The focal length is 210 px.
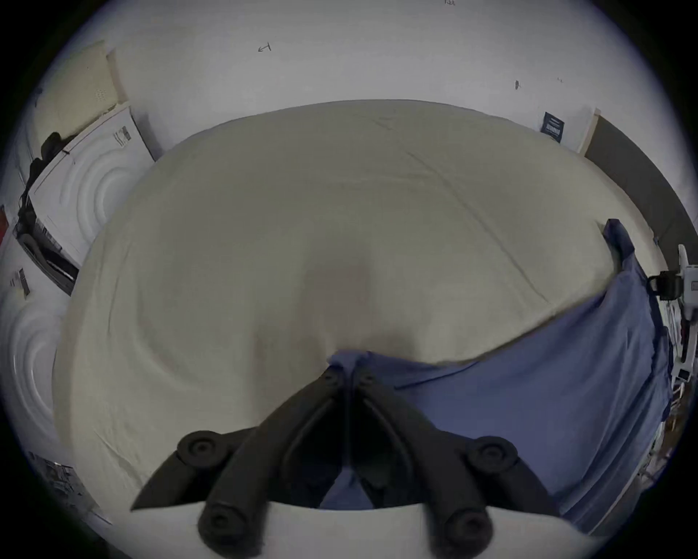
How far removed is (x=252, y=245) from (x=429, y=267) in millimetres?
145

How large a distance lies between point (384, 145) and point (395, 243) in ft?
0.651

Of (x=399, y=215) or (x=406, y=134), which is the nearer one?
(x=399, y=215)

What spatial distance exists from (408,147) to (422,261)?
0.694 feet

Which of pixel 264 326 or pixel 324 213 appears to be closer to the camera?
pixel 264 326

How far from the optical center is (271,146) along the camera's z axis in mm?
290

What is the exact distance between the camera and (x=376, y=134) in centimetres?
28.8

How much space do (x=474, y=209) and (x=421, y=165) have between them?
0.093 meters

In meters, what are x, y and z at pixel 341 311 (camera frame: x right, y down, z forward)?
(-0.005, 0.020, 0.129)

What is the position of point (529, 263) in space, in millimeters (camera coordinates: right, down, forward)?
(162, -15, 139)

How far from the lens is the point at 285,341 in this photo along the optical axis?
0.121 metres

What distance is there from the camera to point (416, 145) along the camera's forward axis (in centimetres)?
25.9

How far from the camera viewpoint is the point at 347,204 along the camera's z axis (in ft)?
0.601

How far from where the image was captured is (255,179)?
0.228m

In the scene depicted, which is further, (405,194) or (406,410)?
(405,194)

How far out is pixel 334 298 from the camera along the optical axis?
134mm

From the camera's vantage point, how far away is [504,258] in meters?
0.143

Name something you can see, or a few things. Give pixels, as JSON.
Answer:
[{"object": "white appliance", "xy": [86, 188]}]
